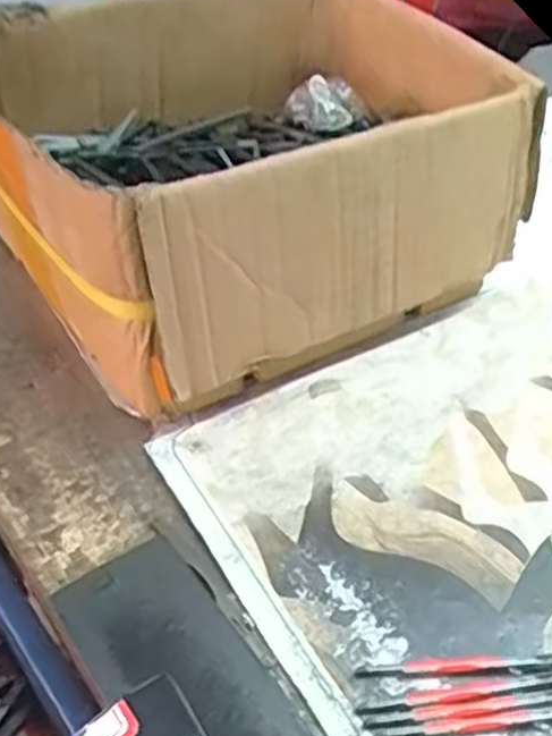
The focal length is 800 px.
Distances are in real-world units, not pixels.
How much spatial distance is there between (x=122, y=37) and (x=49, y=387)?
0.756 ft

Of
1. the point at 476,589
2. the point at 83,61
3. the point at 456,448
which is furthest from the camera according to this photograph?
the point at 83,61

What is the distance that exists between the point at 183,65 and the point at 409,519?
0.350 m

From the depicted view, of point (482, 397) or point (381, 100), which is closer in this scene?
point (482, 397)

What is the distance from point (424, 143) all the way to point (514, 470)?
0.599 feet

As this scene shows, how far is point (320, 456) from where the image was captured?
1.419ft

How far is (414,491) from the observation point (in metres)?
0.420

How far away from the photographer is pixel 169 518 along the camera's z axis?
40.0 centimetres

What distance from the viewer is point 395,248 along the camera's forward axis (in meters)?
0.449

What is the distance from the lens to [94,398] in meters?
0.457

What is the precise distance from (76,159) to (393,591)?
30.3cm

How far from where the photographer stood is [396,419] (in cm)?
45.9

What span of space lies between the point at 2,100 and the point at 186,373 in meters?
0.216

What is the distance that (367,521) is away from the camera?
0.404m

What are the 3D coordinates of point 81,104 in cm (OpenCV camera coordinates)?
(-12.3, -16.6, 53.8)

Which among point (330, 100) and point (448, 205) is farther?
point (330, 100)

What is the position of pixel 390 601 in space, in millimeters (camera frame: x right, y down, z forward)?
(55, 112, 372)

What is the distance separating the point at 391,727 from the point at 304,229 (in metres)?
0.238

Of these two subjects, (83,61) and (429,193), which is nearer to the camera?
(429,193)

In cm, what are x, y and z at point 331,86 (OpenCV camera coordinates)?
(3.6, -17.5, 51.6)

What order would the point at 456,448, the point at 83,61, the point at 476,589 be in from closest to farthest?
1. the point at 476,589
2. the point at 456,448
3. the point at 83,61

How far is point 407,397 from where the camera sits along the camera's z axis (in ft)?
1.548

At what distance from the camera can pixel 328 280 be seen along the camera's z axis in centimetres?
43.3
